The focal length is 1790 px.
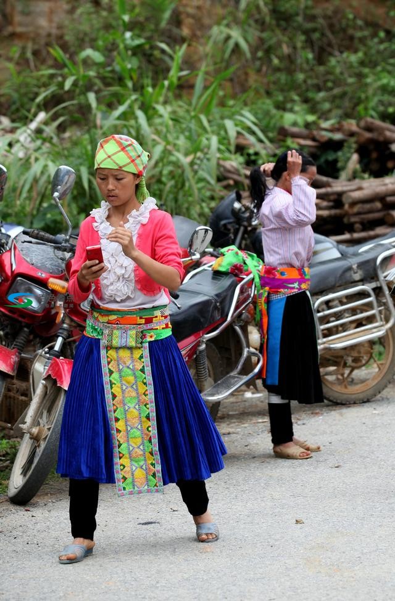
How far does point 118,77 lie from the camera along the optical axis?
24.1 m

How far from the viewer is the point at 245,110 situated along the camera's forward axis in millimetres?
20906

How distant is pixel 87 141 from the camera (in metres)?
16.8

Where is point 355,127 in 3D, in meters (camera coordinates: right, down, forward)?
(1.77, -1.94, 20.12)

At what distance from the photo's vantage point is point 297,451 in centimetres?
1042

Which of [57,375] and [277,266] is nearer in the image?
[57,375]

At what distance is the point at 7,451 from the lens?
36.1 ft

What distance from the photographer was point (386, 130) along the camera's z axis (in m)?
19.1

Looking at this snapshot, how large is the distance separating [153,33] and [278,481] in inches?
702

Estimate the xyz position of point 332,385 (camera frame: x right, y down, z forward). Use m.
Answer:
(0.99, 0.62, 13.11)

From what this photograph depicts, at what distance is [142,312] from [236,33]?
15423 mm

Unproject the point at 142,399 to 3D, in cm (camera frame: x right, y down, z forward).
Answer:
(-23, 40, 732)

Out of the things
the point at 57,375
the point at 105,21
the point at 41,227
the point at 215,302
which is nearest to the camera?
the point at 57,375

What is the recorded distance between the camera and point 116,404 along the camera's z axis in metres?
7.30

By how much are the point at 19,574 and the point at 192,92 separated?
21.1 m

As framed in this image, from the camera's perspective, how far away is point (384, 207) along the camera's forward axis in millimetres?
16828

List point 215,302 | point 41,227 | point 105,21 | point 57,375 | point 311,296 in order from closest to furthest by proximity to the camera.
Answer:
1. point 57,375
2. point 215,302
3. point 311,296
4. point 41,227
5. point 105,21

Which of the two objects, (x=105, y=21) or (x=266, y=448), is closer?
(x=266, y=448)

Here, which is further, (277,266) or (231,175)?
(231,175)

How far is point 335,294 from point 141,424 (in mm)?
5300

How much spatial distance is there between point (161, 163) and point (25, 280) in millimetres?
6752

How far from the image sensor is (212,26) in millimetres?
28328

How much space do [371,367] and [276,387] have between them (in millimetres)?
4609
